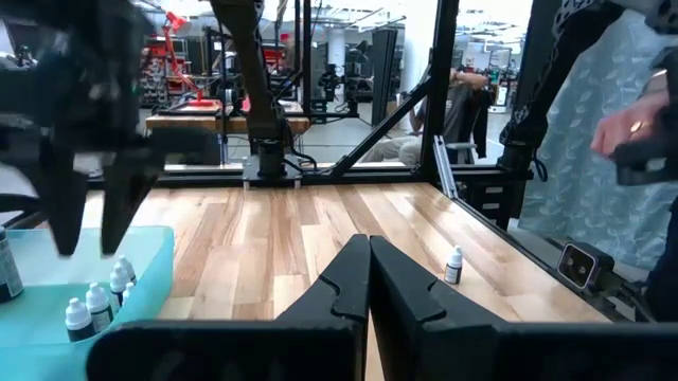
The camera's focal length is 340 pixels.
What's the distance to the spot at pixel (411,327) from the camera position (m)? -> 0.063 meters
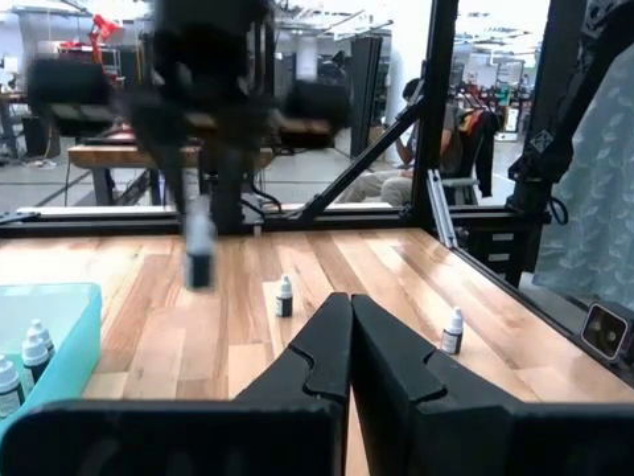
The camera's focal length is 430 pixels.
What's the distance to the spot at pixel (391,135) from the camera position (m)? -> 0.759 meters
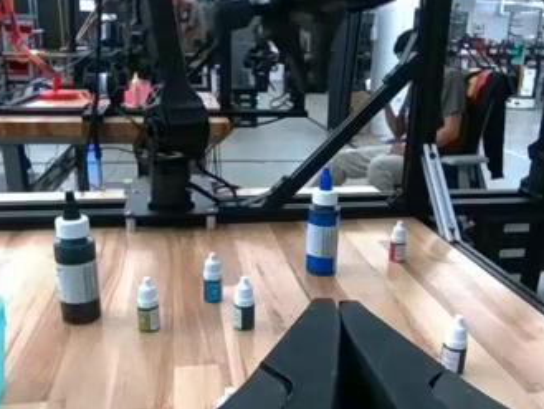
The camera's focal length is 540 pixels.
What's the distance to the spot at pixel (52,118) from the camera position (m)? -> 1.082 meters
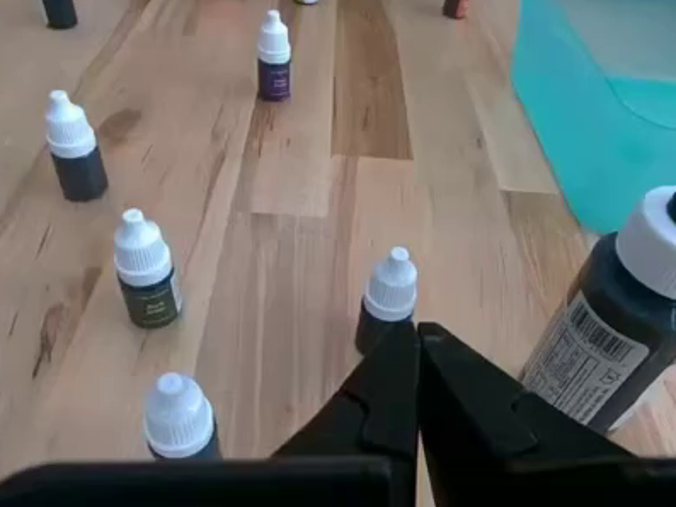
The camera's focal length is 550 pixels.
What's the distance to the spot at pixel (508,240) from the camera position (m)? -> 0.255 meters
